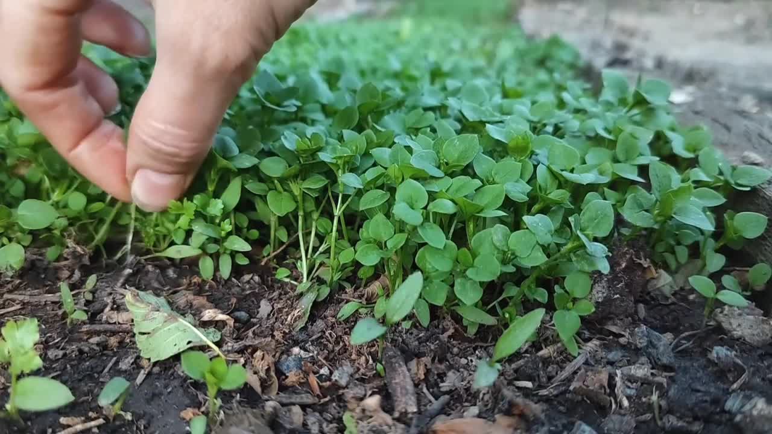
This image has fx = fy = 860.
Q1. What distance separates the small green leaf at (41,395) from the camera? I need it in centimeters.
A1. Roughly 18.8 cm.

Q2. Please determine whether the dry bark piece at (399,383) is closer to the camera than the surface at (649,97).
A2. Yes.

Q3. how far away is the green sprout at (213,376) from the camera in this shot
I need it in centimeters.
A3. Roughly 19.7 cm.

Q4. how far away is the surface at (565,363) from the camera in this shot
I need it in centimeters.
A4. Roughly 21.9 cm.

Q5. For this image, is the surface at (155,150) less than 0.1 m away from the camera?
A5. No.

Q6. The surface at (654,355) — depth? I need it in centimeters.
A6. Roughly 22.1 cm.

